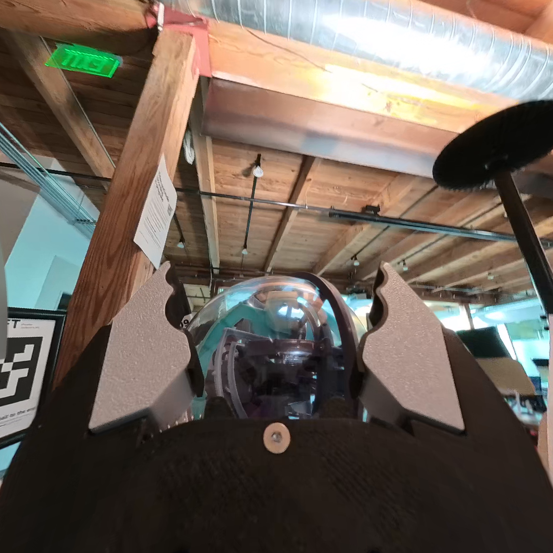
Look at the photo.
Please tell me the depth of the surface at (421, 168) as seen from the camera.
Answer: roughly 207 centimetres
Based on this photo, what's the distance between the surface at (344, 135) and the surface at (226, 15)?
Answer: roughly 110 centimetres
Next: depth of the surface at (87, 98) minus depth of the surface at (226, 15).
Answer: roughly 112 centimetres
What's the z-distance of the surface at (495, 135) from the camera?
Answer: roughly 84 centimetres
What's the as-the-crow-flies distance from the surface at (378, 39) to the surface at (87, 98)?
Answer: roughly 261 centimetres
